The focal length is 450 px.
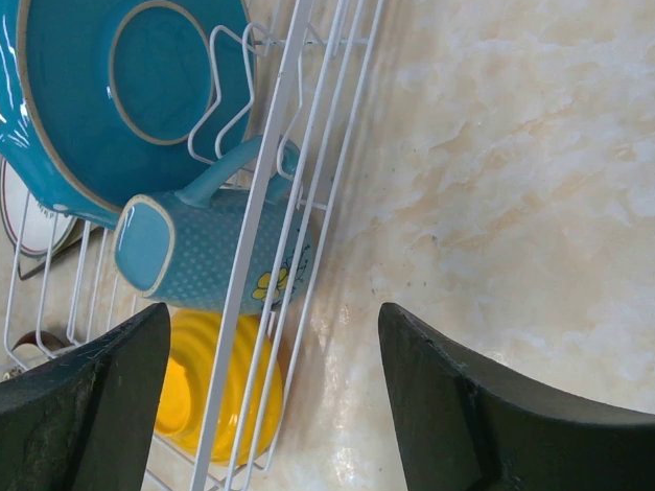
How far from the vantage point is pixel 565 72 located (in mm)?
253

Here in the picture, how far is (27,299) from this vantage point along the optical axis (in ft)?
1.775

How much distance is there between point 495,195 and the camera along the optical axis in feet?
0.878

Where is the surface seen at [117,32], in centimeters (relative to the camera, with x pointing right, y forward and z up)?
(-10.8, 22.3, 11.0)

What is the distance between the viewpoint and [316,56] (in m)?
0.336

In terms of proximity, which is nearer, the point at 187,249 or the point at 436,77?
the point at 187,249

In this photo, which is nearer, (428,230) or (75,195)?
(75,195)

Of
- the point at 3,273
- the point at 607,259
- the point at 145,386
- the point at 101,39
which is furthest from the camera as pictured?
the point at 3,273

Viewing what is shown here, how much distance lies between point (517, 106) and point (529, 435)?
0.791 ft

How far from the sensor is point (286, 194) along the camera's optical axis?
0.911ft

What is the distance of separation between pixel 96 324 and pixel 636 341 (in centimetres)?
46.0

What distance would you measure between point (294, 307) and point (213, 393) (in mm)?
113

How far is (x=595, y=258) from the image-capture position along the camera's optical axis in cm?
24.2

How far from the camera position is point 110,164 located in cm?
23.5

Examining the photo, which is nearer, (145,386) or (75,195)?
(145,386)

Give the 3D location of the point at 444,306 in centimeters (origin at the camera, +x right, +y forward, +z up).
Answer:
(7.0, 27.9, -3.7)

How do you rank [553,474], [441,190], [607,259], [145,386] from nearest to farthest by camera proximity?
[553,474] → [145,386] → [607,259] → [441,190]

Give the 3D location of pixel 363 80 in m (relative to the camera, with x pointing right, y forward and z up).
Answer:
(0.024, 0.313, 0.113)

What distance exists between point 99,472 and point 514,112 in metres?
0.264

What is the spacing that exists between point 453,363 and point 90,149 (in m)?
0.210

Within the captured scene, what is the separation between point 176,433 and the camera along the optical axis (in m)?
0.294

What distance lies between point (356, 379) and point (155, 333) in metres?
0.205

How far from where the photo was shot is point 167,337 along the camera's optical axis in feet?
0.454
